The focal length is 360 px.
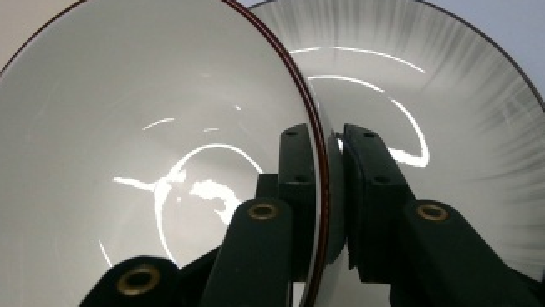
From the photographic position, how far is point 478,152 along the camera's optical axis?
0.136m

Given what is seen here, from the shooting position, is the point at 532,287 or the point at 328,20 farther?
the point at 328,20

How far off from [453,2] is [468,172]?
3.81 inches

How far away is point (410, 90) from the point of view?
158 millimetres

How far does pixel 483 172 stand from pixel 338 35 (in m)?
0.090

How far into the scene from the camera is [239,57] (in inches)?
5.12

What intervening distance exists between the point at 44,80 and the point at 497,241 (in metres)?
0.182

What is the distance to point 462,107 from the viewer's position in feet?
0.468

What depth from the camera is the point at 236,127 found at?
169mm

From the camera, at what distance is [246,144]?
0.558 feet

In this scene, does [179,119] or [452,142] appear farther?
[179,119]

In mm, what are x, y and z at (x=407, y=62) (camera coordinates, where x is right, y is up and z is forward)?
(61, 41, 159)

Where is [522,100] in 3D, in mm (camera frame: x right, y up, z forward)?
(88, 19, 121)

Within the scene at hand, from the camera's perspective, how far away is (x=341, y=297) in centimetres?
14.7

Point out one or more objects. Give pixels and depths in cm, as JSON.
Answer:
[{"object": "white bowl", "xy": [134, 159], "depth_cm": 18.1}, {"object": "grey-streaked plate", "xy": [475, 109], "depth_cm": 13.8}]

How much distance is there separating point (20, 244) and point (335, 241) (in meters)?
0.145

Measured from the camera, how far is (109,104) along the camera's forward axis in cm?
16.9

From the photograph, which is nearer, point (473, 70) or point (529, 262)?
point (529, 262)
